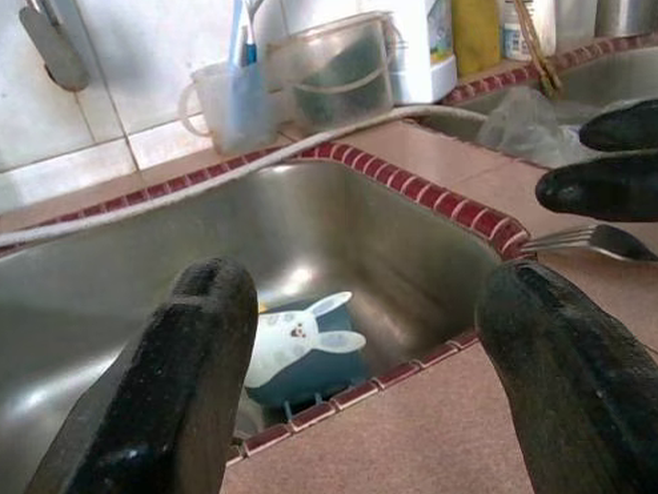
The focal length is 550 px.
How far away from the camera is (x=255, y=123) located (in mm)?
508

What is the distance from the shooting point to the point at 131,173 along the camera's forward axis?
0.529 metres

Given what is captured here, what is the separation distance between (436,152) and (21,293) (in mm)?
360

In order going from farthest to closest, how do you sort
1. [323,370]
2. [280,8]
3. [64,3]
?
[280,8], [64,3], [323,370]

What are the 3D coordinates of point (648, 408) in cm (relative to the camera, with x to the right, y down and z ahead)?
(3.7, 1.9, 6.2)

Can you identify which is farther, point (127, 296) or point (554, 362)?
point (127, 296)

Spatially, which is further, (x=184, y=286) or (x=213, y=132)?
(x=213, y=132)

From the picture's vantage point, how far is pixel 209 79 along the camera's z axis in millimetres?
488

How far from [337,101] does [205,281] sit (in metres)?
0.413

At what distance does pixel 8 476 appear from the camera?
414mm

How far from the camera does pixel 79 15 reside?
1.530ft

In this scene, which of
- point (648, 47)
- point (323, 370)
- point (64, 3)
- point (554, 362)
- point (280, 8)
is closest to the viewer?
point (554, 362)

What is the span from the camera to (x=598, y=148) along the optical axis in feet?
0.919

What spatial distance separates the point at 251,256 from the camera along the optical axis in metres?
0.522

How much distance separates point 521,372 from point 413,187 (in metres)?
0.310

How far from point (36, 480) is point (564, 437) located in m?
0.065

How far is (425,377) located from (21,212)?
1.397ft

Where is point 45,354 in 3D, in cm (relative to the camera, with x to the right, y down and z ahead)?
(-24.6, 9.4, 46.4)

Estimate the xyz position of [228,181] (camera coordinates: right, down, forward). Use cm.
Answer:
(-9.0, -5.9, 47.9)

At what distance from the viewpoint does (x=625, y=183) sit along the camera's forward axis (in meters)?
0.206

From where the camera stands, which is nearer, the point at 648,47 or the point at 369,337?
the point at 369,337

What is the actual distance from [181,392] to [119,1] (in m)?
0.506

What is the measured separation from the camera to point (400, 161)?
16.87 inches
